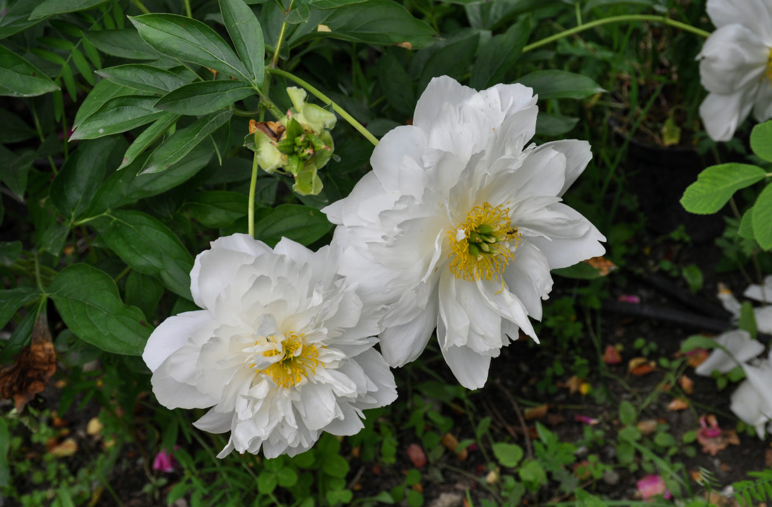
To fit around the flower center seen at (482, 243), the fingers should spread 0.043 m.
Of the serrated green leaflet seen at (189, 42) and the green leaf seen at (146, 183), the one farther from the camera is the green leaf.
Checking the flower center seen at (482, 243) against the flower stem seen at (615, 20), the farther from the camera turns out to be the flower stem.
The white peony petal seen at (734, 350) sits 0.812 m from the camera.
